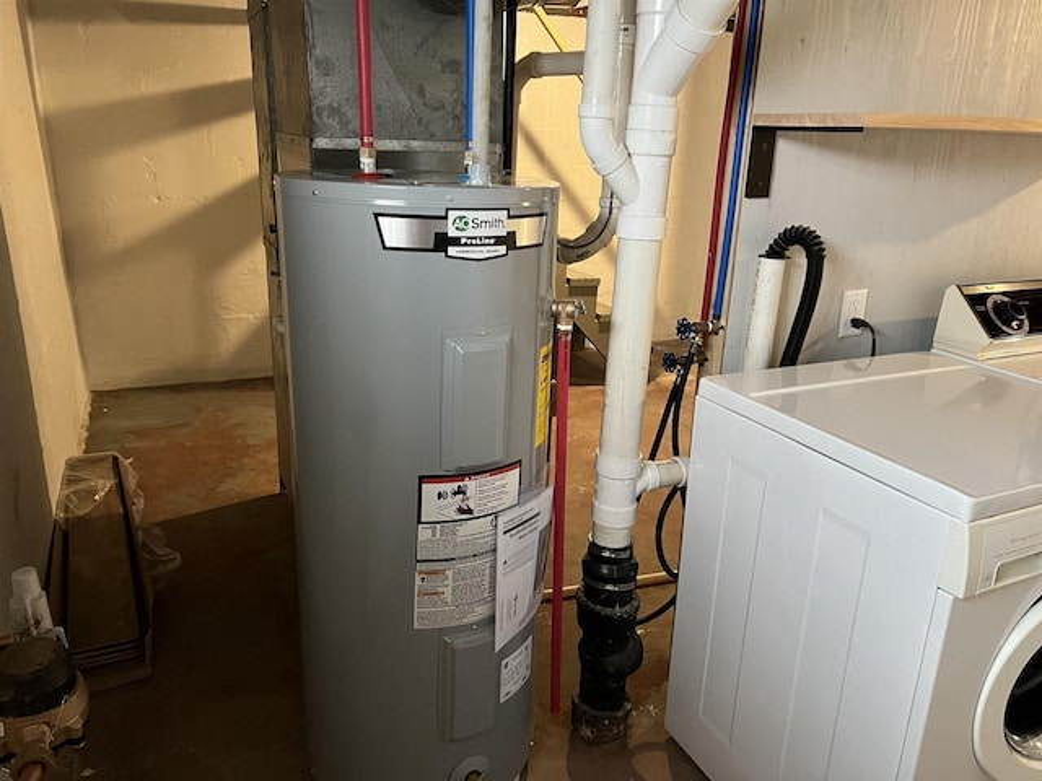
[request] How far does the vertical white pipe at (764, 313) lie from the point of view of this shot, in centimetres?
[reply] 239.1 centimetres.
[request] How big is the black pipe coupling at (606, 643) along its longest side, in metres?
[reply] 0.419 metres.
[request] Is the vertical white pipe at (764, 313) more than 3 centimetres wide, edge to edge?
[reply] Yes.
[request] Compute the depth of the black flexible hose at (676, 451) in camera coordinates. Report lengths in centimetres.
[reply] 256.0 centimetres.
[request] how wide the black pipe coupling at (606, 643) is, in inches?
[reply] 5.3 inches.
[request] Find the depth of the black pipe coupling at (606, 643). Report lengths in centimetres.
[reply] 243.2 centimetres.
